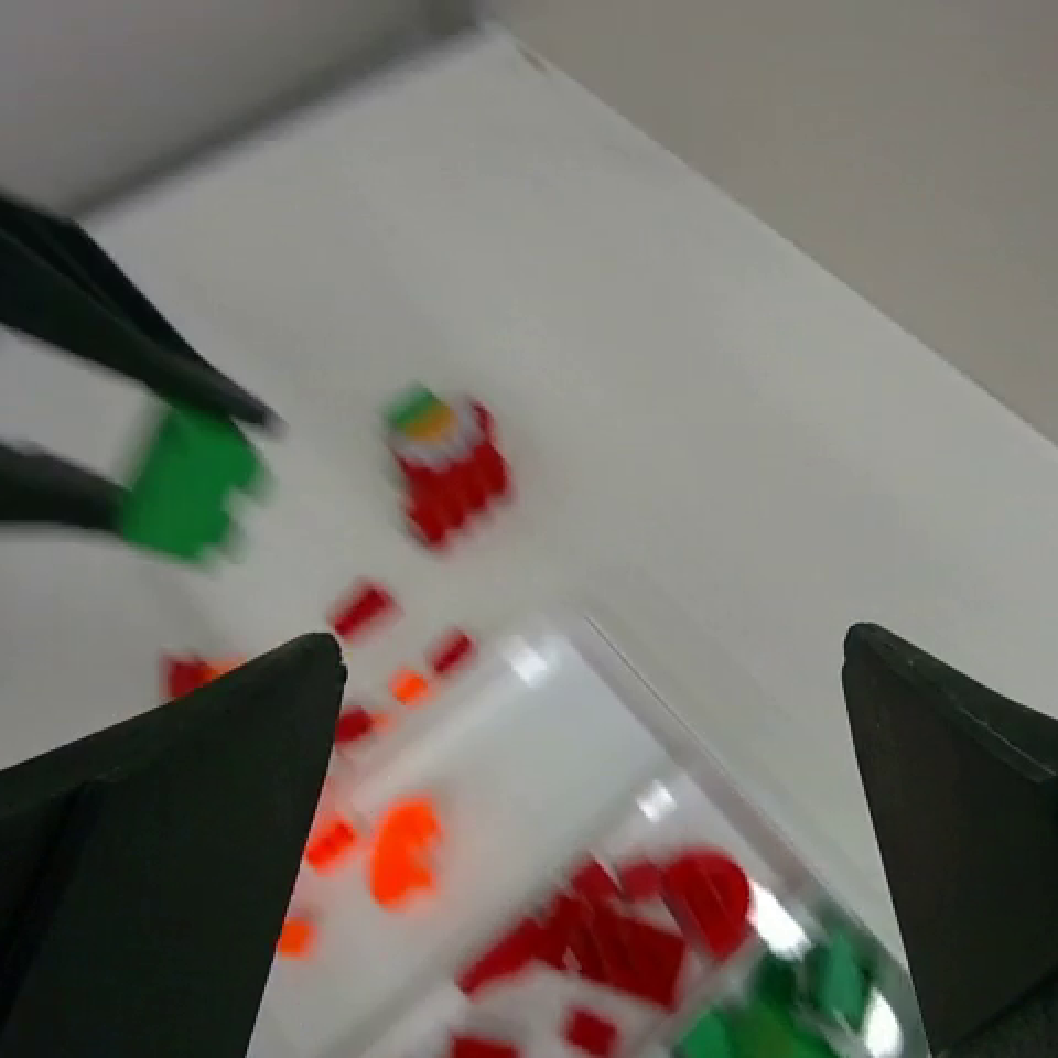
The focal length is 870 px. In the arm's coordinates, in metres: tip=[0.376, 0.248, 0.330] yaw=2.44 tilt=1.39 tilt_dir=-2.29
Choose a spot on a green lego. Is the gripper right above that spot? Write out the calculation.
Green lego: pixel (199, 461)
Going straight down, the gripper lands at: (567, 887)
Error right in the image ~ -0.091 m
Error up in the image ~ 0.058 m
Image right, in the arm's axes = (cos(yaw), sin(yaw)) = (cos(2.44), sin(2.44)) = (-0.764, 0.645)
Image up, in the arm's axes = (-sin(yaw), cos(yaw)) = (-0.645, -0.764)
Move = error right * image right + error up * image up = -0.091 * (-0.764, 0.645) + 0.058 * (-0.645, -0.764) = (0.032, -0.103) m
New position = tip + move = (0.376, 0.248) + (0.032, -0.103) = (0.408, 0.145) m
Distance to move = sqrt(0.032**2 + (-0.103)**2) = 0.108 m
Lined up (within 0.02 m)? 0.108 >= 0.02, so no
